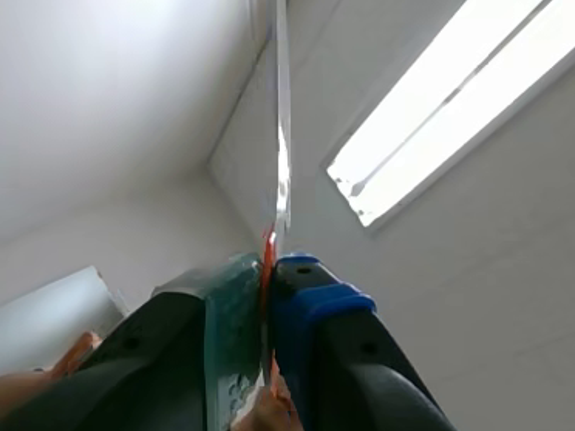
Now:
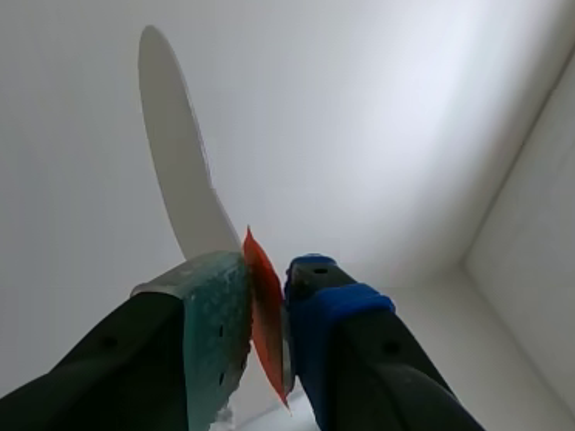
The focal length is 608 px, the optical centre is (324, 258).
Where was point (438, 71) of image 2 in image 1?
out of view
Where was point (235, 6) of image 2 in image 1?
out of view
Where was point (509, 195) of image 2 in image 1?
[250, 95]
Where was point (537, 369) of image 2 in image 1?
hidden
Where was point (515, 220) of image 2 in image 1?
[255, 121]
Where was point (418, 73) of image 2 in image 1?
out of view
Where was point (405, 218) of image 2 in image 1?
[139, 106]
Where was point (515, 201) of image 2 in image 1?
[255, 102]
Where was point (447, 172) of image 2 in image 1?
[183, 60]
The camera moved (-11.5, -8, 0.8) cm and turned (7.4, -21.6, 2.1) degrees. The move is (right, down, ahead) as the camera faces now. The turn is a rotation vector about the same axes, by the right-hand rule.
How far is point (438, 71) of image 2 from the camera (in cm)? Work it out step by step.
In image 1: out of view, so can't triangulate
Estimated depth ≈ 145.3 cm
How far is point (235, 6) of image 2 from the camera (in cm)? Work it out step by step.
In image 1: out of view, so can't triangulate
Estimated depth ≈ 103.4 cm
